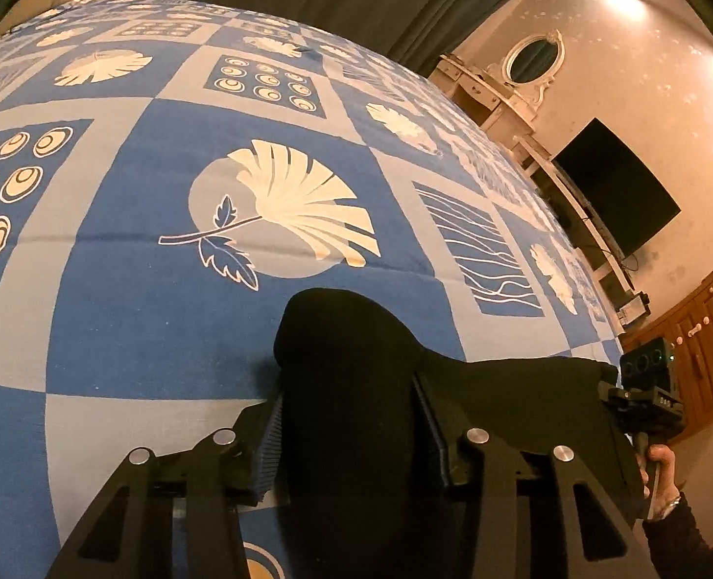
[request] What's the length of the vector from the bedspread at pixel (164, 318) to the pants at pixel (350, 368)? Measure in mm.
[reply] About 78mm, straight-line.
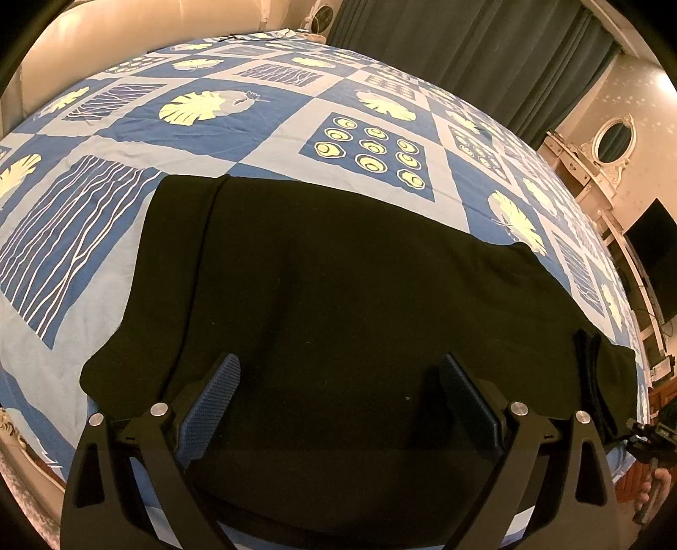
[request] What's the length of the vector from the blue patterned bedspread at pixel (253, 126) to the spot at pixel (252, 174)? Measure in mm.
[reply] About 100mm, straight-line.
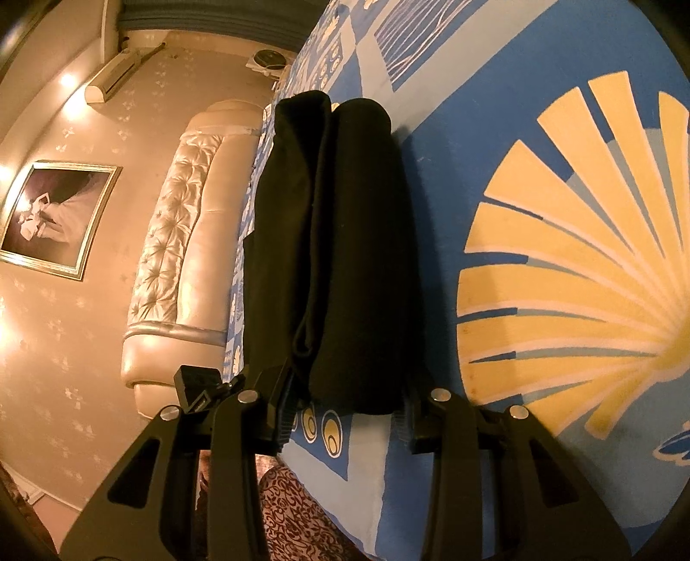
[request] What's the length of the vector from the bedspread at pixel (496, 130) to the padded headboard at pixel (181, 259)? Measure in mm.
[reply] About 1358mm, straight-line.
